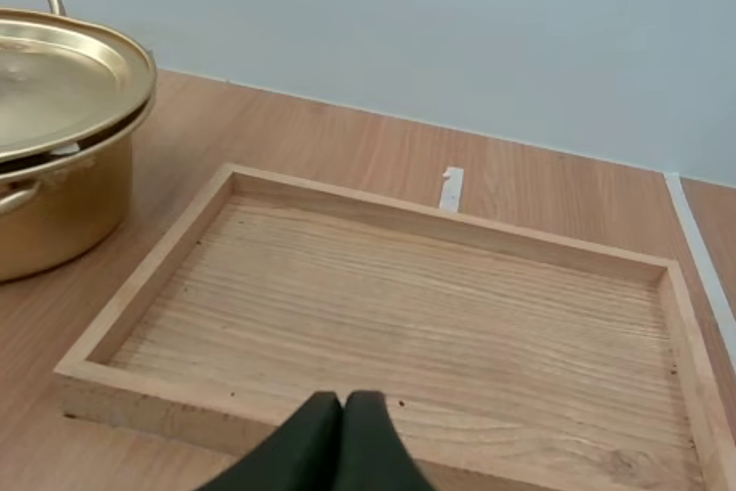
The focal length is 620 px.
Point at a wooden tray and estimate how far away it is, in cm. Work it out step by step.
Position in the image: (537, 359)
Endpoints: (123, 286), (725, 420)
Size in pixels = sqrt((725 - 123)^2 + (420 - 286)^2) = 617 px
Actual size: about 25.9 cm
Depth = focal length * actual size / size in pixels = 620 * 25.9 / 617 = 26.0 cm
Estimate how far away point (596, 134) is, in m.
0.46
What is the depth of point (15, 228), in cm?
26.1
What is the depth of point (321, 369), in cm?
26.3
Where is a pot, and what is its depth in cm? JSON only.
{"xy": [24, 102], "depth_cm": 27.0}
